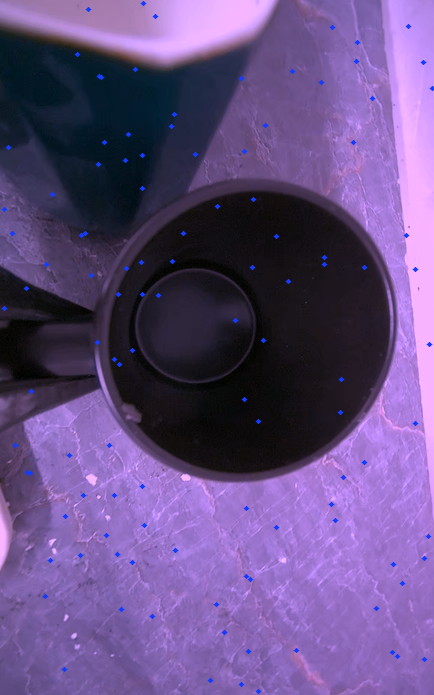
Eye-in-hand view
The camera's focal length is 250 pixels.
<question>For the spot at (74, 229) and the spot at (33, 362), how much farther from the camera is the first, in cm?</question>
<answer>7.3 cm</answer>
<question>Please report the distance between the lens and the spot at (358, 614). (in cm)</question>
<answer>21.6 cm</answer>
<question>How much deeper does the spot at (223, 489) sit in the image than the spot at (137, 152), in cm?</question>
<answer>10.8 cm</answer>
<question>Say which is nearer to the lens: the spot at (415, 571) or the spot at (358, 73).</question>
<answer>the spot at (358, 73)</answer>
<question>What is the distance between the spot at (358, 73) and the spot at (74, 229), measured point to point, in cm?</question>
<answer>23.3 cm</answer>
